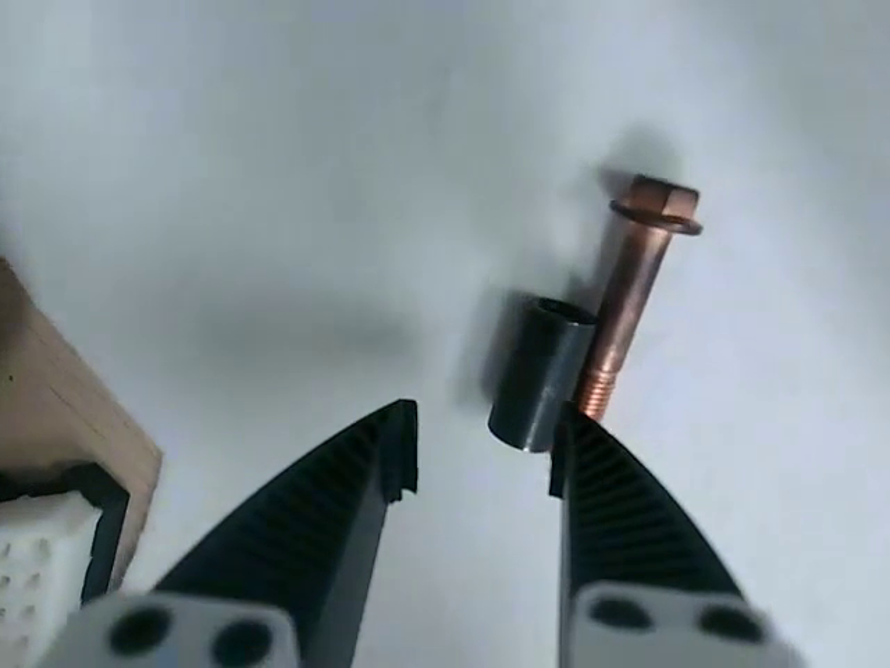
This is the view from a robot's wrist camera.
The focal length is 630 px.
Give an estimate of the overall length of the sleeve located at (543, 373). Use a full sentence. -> The true length of the sleeve located at (543, 373), not its pixel size, is 0.04 m.
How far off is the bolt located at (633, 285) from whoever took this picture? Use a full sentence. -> The bolt located at (633, 285) appears at a camera distance of 0.14 m.
